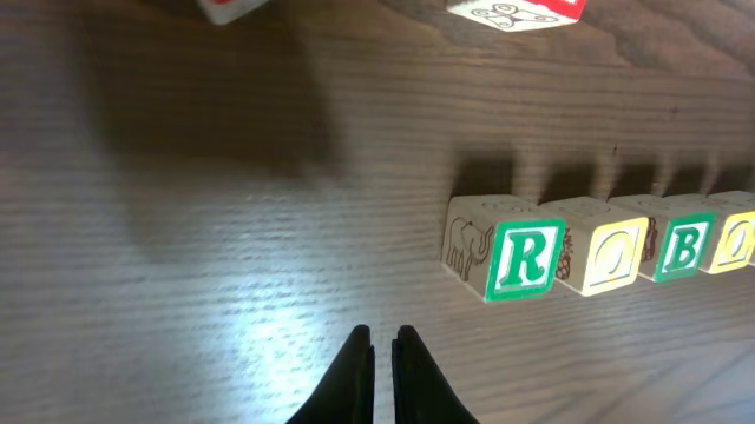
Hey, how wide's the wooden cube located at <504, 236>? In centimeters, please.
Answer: 4.1
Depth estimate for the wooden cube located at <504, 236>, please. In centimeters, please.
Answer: 12.4
